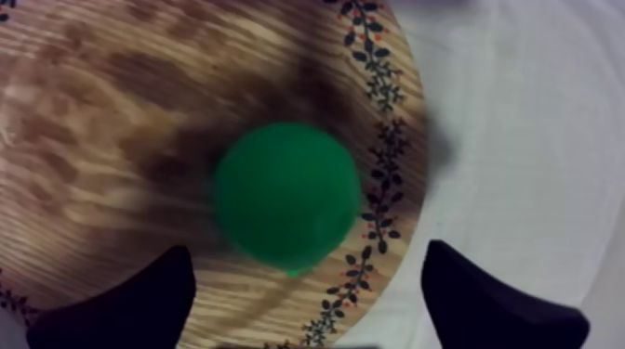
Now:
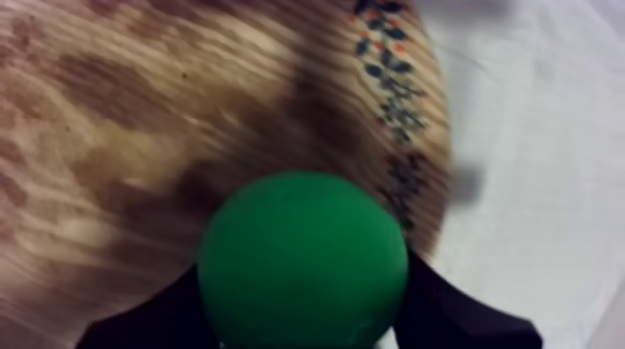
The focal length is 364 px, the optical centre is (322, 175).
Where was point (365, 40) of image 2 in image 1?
[352, 33]
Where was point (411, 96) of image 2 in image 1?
[391, 74]
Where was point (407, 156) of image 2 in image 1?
[392, 122]
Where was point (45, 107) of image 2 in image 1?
[95, 95]
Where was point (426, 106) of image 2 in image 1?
[402, 81]
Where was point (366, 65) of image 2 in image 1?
[354, 52]
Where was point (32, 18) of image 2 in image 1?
[83, 24]
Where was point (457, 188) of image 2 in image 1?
[434, 148]
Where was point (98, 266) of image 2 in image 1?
[137, 229]
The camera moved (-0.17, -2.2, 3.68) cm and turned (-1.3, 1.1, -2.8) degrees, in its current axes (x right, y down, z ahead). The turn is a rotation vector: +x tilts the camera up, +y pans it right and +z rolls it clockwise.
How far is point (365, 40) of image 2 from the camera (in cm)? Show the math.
Same point in image 1: (352, 33)
Lens distortion: too large to triangulate
Estimated depth ≈ 12.9 cm
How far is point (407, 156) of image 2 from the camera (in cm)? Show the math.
Same point in image 1: (392, 122)
Lens distortion: small
With the camera's turn undone = (392, 122) rotated by (1.3, -1.1, 2.8) degrees = (388, 117)
Shift in y = 117 - 156 = -39 px
Pixels from centre = 117 - 175 = -58 px
Depth = (focal length * move down - pixels from centre * move ahead) / shift = (364 * (-2.2) - (-58) * 3.68) / (-39) = (-800.8 - (-213.44)) / (-39) = -587.36 / (-39) = 15.1 cm
